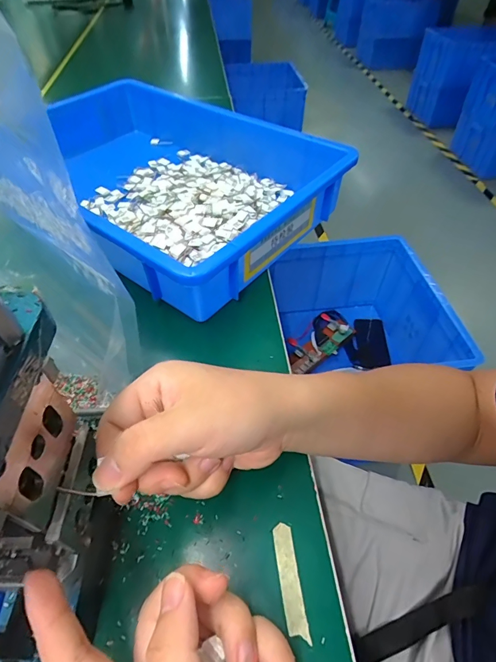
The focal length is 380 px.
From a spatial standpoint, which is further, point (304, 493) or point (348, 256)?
point (348, 256)

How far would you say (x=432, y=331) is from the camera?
0.845 metres

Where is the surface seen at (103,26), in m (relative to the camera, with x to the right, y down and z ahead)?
(-0.507, -1.065, 1.326)

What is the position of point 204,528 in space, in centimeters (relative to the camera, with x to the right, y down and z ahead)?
(-3.0, 13.6, 26.0)

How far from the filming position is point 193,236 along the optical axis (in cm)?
43.7

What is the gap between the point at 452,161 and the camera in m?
2.390

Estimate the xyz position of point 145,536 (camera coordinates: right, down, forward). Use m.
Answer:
(-0.070, 0.139, 0.257)

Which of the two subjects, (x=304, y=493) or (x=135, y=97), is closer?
(x=304, y=493)

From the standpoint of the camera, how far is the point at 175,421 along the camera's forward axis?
20.1cm

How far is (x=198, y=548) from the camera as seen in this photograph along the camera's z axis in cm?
25.3

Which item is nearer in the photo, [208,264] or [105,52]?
[208,264]

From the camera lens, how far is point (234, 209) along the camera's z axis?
458 mm

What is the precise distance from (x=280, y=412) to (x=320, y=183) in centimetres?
29.9

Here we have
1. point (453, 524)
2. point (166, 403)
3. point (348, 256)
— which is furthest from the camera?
point (348, 256)

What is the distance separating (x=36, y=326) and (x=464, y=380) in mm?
339

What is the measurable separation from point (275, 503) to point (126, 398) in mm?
131

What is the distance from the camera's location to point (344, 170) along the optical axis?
1.466 feet

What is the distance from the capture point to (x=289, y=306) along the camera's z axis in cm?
105.0

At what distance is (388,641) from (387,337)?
784mm

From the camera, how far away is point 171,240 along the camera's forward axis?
0.429 m

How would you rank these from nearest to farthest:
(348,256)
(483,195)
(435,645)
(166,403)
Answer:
(166,403) → (435,645) → (348,256) → (483,195)

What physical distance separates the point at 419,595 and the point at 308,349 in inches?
24.06

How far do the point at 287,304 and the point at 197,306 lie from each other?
71.2 centimetres
